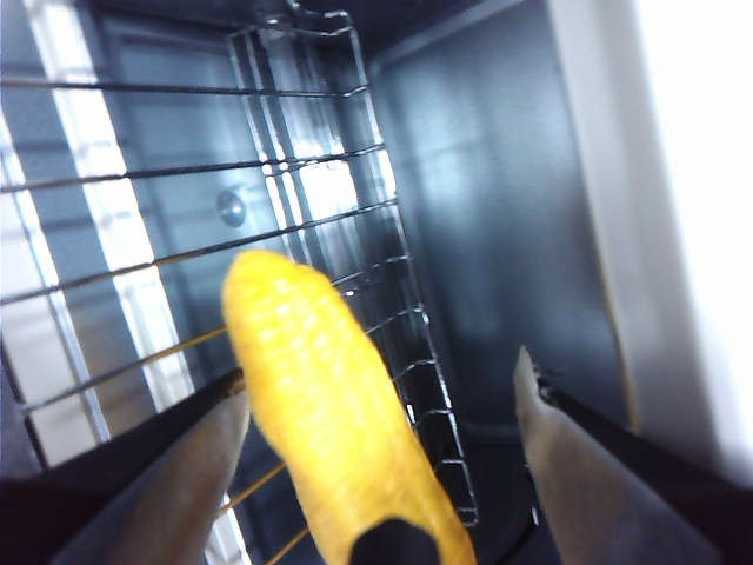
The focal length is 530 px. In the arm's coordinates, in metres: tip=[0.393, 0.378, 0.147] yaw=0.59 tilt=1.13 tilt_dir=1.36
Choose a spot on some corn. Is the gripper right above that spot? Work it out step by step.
Corn: at (325, 405)
Where the gripper would land: (362, 384)
Error right in the image ≈ -0.008 m
Error up in the image ≈ -0.006 m
Image right, in the arm's axes = (cos(yaw), sin(yaw)) = (cos(0.59), sin(0.59)) = (0.831, 0.556)
Image up, in the arm's axes = (-sin(yaw), cos(yaw)) = (-0.556, 0.831)
Move = error right · image right + error up · image up = -0.008 · (0.831, 0.556) + (-0.006) · (-0.556, 0.831) = (-0.003, -0.009) m
New position = tip + move = (0.393, 0.378) + (-0.003, -0.009) = (0.390, 0.369) m
Distance to move = √((-0.003)² + (-0.009)²) = 0.009 m
Lined up (within 0.02 m)? 0.009 < 0.02, so yes
